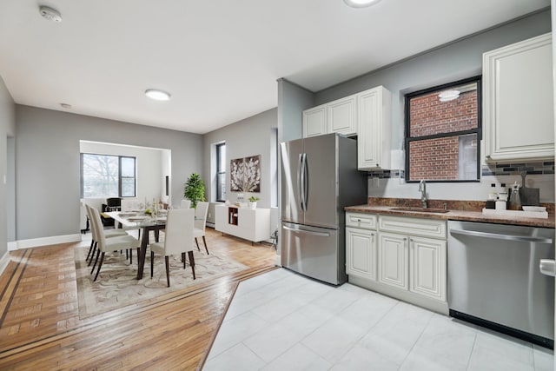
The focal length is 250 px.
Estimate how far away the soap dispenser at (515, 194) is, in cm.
215.2
